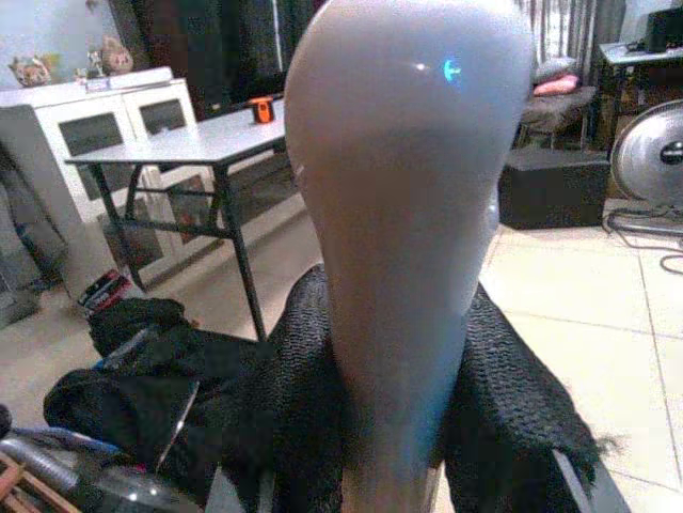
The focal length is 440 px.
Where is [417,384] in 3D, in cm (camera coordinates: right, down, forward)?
(1.0, 1.8, 6.1)

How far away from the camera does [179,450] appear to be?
2.529 feet

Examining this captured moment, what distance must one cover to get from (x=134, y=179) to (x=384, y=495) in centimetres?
146.0

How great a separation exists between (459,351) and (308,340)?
2.2cm

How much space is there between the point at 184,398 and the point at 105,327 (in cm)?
47.7

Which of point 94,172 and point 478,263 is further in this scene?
point 94,172

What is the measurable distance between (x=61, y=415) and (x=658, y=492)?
45.36 inches

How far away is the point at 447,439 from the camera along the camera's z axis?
2.87 inches

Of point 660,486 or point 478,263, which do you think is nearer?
point 478,263

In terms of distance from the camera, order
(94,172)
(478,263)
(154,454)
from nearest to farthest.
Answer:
(478,263) → (154,454) → (94,172)

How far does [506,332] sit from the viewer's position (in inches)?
2.81

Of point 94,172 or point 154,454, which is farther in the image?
point 94,172

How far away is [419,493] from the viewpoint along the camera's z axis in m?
0.082

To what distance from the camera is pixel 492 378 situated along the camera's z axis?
6.5 centimetres

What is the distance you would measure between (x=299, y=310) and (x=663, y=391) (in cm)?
129.4

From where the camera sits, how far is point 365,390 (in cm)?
6.4

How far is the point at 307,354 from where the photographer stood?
0.213 ft

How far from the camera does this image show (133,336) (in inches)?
44.43

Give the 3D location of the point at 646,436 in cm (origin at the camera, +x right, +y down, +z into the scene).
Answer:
(66.2, 39.1, 95.4)

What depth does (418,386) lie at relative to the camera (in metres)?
0.061

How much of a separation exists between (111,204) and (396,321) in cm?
152.5

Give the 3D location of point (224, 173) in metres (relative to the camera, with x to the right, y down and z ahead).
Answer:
(-0.289, -0.202, 1.051)

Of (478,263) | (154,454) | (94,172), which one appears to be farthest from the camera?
(94,172)
